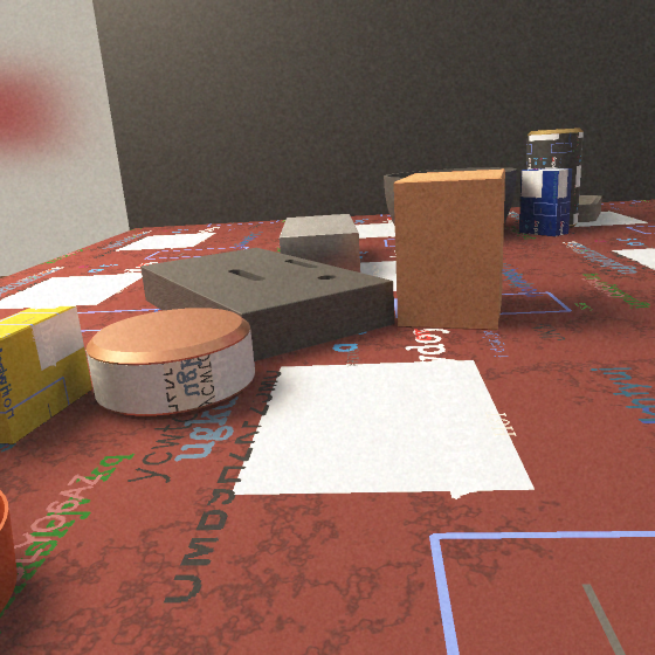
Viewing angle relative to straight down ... 73 degrees
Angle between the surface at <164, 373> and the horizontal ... 90 degrees
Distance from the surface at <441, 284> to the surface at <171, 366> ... 19.0cm
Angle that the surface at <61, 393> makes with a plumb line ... 0 degrees
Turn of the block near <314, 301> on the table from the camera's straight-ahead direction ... 32 degrees
